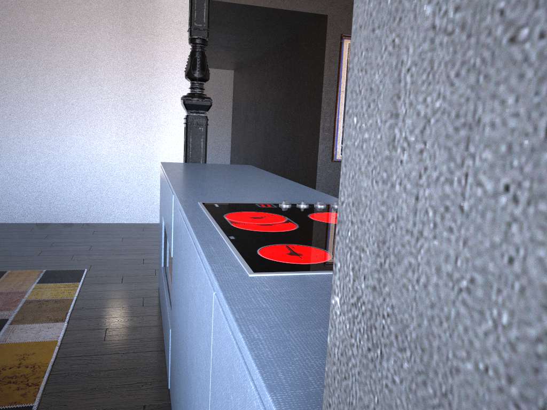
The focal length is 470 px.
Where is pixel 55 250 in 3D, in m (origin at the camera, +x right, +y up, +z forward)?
(-1.82, -0.35, 3.96)

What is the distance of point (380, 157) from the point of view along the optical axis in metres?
0.21

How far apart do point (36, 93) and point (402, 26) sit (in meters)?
5.26

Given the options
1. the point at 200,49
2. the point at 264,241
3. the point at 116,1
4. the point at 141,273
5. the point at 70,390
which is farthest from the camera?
the point at 116,1

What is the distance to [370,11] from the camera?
220 millimetres

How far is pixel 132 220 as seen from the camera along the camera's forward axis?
520 centimetres

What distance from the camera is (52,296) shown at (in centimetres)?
289

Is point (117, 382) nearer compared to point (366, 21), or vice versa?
point (366, 21)

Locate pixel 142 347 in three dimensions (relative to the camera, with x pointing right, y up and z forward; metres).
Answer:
(-0.64, -0.68, 2.32)

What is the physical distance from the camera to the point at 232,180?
7.34ft

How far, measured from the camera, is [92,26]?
188 inches

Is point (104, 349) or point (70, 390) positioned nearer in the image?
point (70, 390)

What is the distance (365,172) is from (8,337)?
8.45 ft

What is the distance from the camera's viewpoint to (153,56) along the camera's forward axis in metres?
4.96

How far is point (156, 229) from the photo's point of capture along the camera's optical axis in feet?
16.2

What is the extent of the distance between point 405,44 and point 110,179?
5199mm

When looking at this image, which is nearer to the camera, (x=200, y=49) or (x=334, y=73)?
(x=200, y=49)

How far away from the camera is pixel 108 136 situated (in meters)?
4.99

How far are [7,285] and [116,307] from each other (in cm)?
81

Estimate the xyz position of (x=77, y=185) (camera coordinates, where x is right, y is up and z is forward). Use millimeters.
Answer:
(-2066, 238, 4986)

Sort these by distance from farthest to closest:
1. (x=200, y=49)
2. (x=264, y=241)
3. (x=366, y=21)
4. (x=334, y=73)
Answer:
(x=334, y=73)
(x=200, y=49)
(x=264, y=241)
(x=366, y=21)

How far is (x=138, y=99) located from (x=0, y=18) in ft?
4.73

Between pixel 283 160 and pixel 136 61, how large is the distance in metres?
2.74
